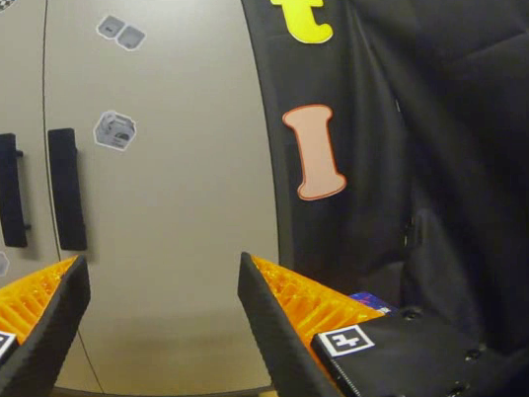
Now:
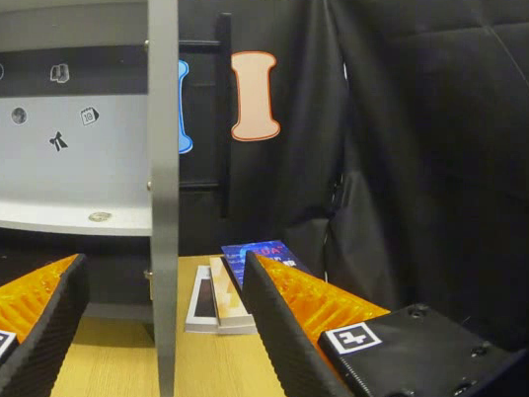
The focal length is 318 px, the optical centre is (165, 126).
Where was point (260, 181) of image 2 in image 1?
[330, 235]
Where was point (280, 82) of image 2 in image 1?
[339, 133]
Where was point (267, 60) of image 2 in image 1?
[324, 112]
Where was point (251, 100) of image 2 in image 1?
[313, 156]
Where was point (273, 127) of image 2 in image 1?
[340, 181]
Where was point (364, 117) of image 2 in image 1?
[426, 152]
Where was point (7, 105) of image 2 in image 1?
hidden
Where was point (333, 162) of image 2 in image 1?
[401, 204]
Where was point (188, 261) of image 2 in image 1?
hidden
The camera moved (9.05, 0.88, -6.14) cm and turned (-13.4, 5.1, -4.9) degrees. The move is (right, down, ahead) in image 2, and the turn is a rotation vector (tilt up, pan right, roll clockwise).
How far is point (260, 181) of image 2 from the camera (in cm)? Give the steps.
Same point in image 1: (330, 235)
Lens distortion: too large to triangulate
Depth ≈ 98.8 cm
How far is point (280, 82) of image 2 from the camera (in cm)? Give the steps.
Same point in image 1: (339, 133)
Lens distortion: too large to triangulate
Depth ≈ 96.6 cm
